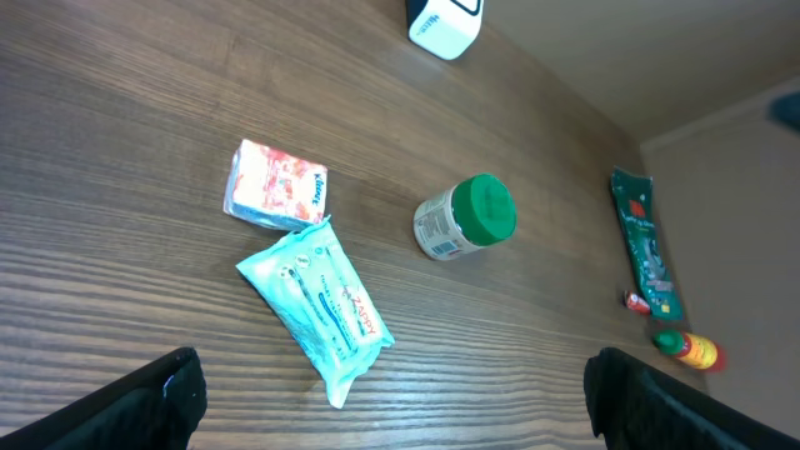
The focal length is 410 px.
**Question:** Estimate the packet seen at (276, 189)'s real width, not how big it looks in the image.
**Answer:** Somewhere near 7.2 centimeters.

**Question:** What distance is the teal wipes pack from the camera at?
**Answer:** About 29.2 centimeters.

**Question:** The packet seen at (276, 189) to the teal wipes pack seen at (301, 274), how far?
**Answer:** It comes to 6.7 centimeters.

